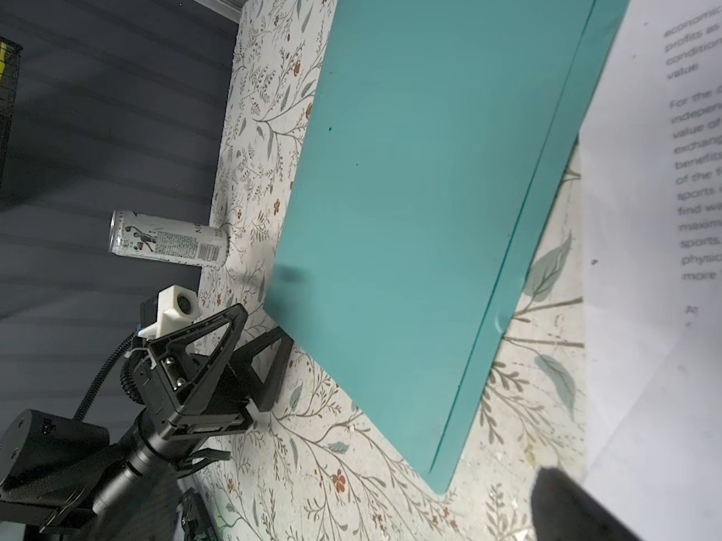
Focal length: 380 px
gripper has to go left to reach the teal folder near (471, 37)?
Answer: No
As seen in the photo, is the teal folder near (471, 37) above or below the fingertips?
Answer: Above
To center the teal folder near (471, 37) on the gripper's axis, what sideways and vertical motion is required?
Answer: 7.2cm to the right and 10.4cm up
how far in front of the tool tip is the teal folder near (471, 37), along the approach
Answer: Approx. 19.9cm
